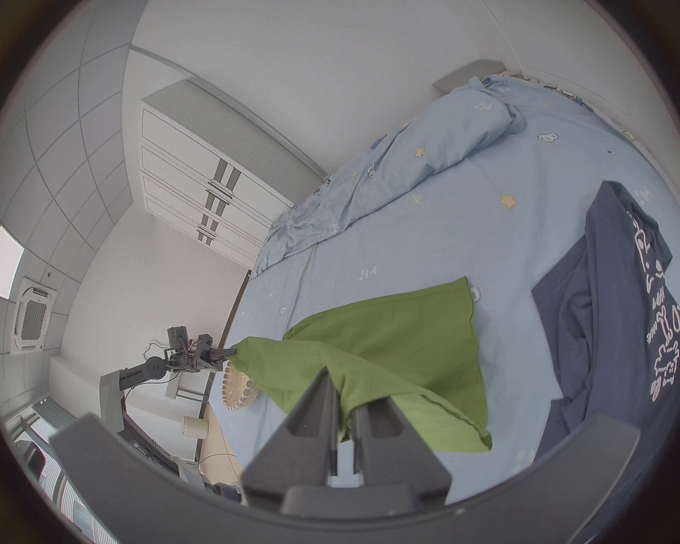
> Camera-to-point column 233, row 196 range?
A) 68.2 centimeters
B) 35.2 centimeters
C) 256.1 centimeters
D) 132.1 centimeters
D
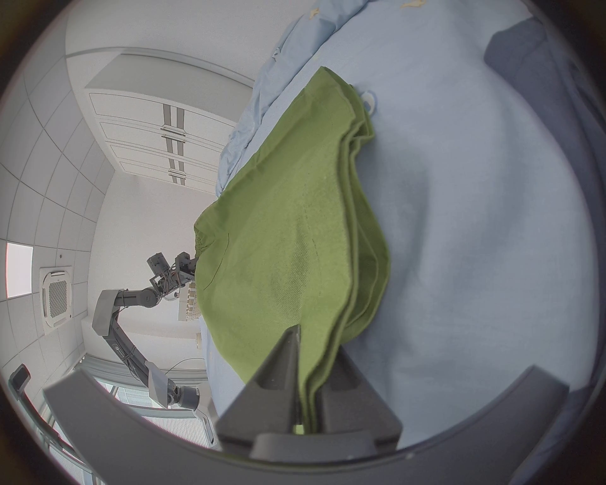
> Camera-to-point column 151, row 225 range?
A) 475.2 centimeters
B) 224.6 centimeters
C) 691.1 centimeters
D) 326.7 centimeters
B
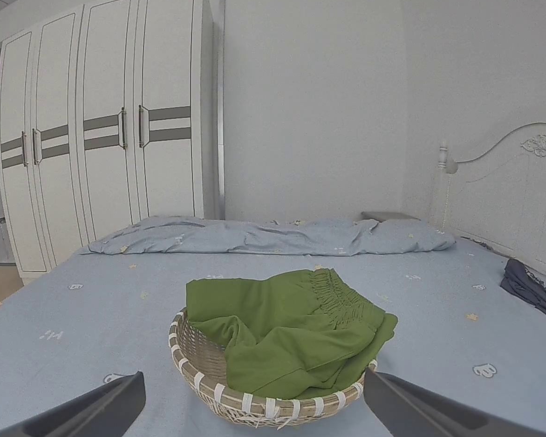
> Camera-to-point column 336, row 243 range?
A) 154.7 centimeters
B) 261.4 centimeters
C) 91.5 centimeters
D) 54.1 centimeters
C
